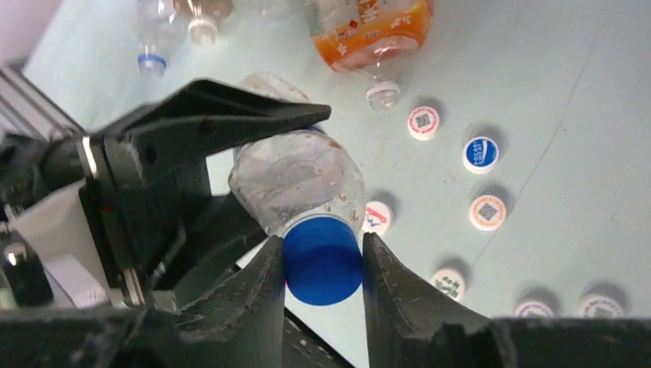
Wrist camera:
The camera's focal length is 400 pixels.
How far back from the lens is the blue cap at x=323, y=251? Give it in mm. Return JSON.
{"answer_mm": 129}

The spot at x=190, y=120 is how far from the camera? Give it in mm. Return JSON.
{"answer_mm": 171}

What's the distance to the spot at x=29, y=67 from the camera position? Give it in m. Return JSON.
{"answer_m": 0.596}

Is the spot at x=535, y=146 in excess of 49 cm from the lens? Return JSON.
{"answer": false}

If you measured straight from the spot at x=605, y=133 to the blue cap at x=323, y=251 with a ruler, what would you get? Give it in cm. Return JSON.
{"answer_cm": 30.3}

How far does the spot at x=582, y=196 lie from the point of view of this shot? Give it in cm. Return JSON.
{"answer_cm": 31.7}

